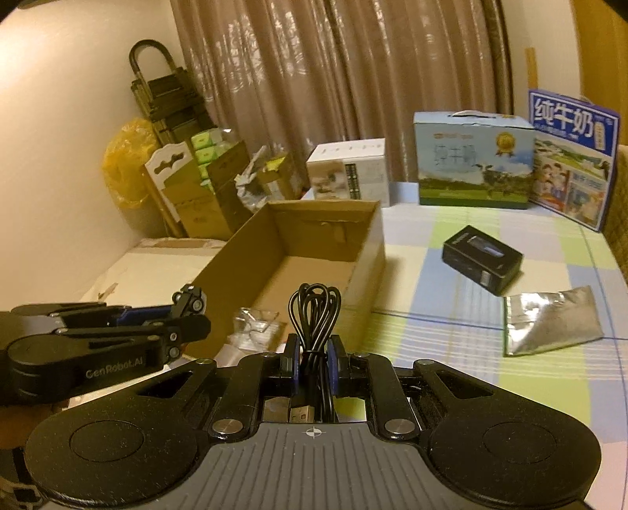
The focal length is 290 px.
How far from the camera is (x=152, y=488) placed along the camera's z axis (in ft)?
0.114

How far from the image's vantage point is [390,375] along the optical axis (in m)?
0.081

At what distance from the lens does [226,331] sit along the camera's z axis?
0.454 metres

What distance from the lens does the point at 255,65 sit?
54.79 inches

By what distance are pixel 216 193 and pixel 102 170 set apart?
2.566 ft

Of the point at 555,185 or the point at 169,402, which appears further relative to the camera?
the point at 555,185

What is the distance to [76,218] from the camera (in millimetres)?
1169

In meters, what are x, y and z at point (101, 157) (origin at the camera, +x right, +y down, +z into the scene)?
(-1.163, -0.631, 1.224)

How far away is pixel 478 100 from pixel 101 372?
1.608 meters

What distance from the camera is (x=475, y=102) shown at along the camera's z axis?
3.644ft

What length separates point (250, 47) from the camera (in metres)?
1.319

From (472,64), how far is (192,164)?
4.961 feet

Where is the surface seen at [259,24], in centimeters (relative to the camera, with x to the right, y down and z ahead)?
(-30.3, -142.2, 121.6)

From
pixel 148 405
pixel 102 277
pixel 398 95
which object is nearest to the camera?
pixel 148 405

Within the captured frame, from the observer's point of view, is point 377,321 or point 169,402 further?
point 377,321

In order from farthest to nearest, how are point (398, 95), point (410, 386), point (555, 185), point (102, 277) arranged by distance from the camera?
point (102, 277), point (398, 95), point (555, 185), point (410, 386)

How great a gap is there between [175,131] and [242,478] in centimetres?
197.0

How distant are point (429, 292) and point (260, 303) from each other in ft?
0.957

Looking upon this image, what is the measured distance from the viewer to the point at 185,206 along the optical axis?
124.6cm

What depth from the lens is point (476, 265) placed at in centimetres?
42.2

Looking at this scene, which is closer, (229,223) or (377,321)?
(377,321)

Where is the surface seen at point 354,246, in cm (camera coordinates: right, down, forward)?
(7.6, -4.6, 52.6)

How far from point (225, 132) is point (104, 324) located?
1.468 metres
